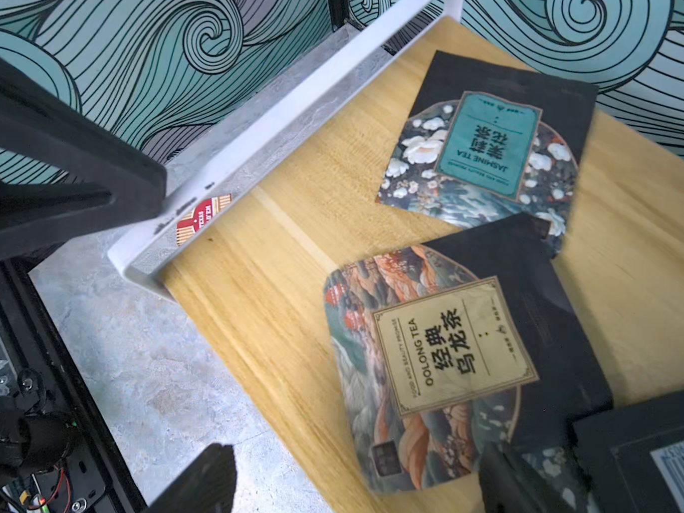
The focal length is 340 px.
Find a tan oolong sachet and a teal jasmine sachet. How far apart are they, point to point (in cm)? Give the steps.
Tan oolong sachet: pixel (450, 357), depth ≈ 12.9 cm
Teal jasmine sachet: pixel (486, 143), depth ≈ 15.7 cm
Offset across the image ≈ 8.9 cm
Depth offset = 15.7 - 12.9 = 2.8 cm
Total distance = √(offset across the image² + depth offset²) = √(8.9² + 2.8²) = 9.3 cm
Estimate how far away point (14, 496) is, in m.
0.42
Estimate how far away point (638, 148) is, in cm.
14.9
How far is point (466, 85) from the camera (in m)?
0.17
